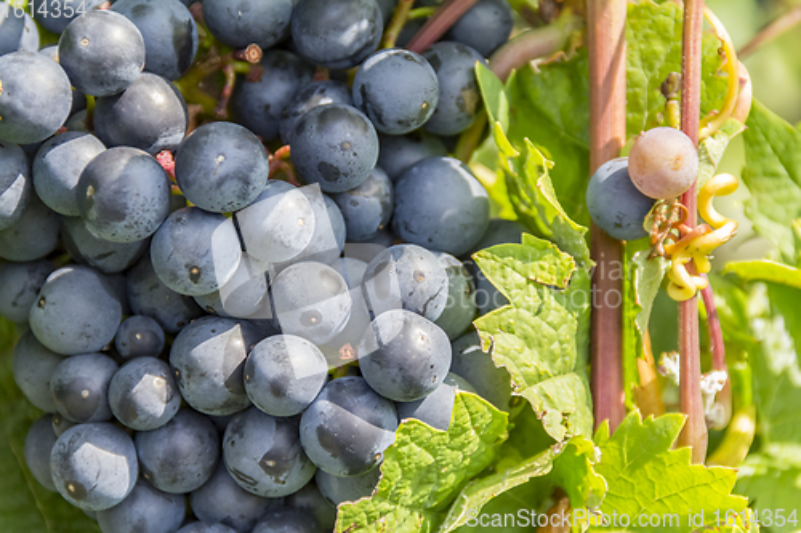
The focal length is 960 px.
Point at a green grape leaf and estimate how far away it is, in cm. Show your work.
Pixel: (660, 477)
Edges: (598, 442), (740, 511)
Size in the image = sqrt((740 - 598)**2 + (511 - 442)**2) = 158 px
Real size ~ 2.4 cm
Distance from the camera = focal length * real size / size in the image = 960 * 2.4 / 158 = 14.6 cm
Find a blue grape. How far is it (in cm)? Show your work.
Pixel: (441, 205)
Edges: (401, 175), (481, 236)
Size in the image = sqrt((481 - 401)**2 + (236 - 175)**2) = 101 px
Real size ~ 1.6 cm
Distance from the camera = focal length * real size / size in the image = 960 * 1.6 / 101 = 15.2 cm
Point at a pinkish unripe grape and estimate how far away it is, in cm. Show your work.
Pixel: (664, 164)
Edges: (652, 197), (673, 128)
Size in the image = sqrt((673 - 652)**2 + (197 - 128)**2) = 72 px
Real size ~ 1.0 cm
Distance from the camera = focal length * real size / size in the image = 960 * 1.0 / 72 = 13.3 cm
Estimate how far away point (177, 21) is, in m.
0.142
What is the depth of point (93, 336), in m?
0.143
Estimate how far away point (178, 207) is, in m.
0.140
